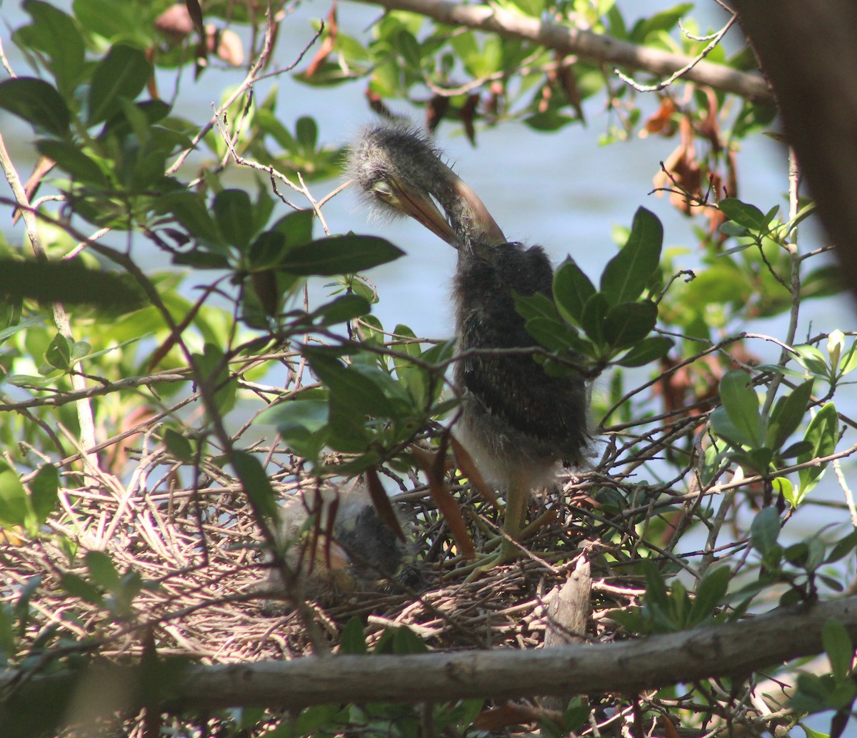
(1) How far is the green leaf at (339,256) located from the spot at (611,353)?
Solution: Around 8.2 inches.
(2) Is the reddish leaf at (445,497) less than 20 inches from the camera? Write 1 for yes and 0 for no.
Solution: 0
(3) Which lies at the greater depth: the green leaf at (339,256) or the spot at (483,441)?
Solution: The spot at (483,441), I'd say.
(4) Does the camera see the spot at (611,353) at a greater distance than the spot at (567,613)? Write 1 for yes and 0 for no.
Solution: 0
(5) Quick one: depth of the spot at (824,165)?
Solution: 24.0 inches from the camera.
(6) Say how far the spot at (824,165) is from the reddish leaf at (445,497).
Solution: Roughly 15.3 inches.
